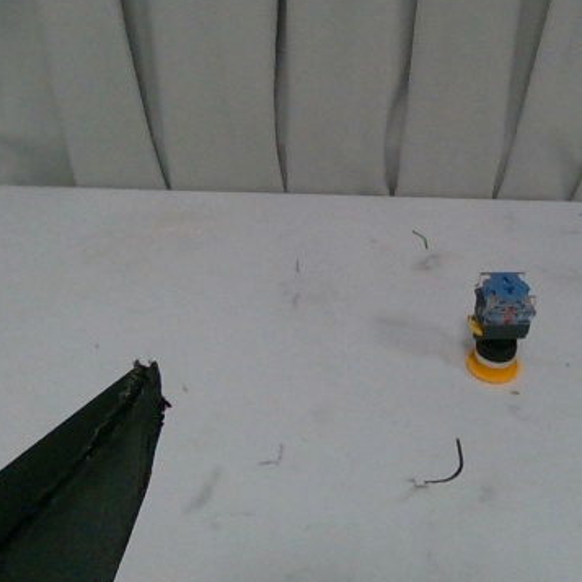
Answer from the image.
> How far should I advance the hand so its fingertips are level with the yellow button near <499, 326>?
273 millimeters
> Should the TCP slide left or right to align with the yellow button near <499, 326>?
right
